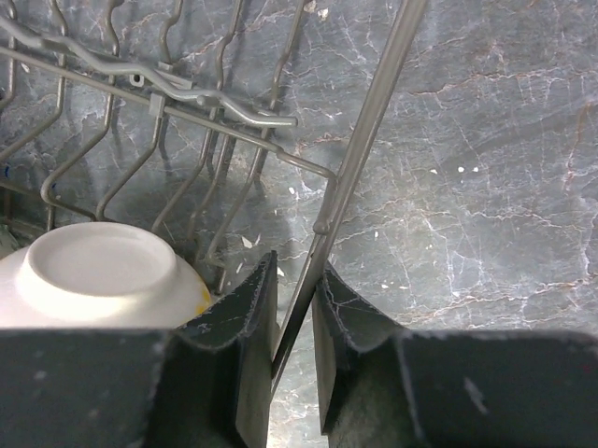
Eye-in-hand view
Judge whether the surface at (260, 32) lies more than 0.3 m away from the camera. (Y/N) N
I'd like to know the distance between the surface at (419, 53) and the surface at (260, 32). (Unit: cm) 7.8 cm
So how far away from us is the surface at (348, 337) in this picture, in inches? 2.7 in
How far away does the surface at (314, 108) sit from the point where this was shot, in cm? 18.7 cm
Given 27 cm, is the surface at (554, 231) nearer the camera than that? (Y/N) Y
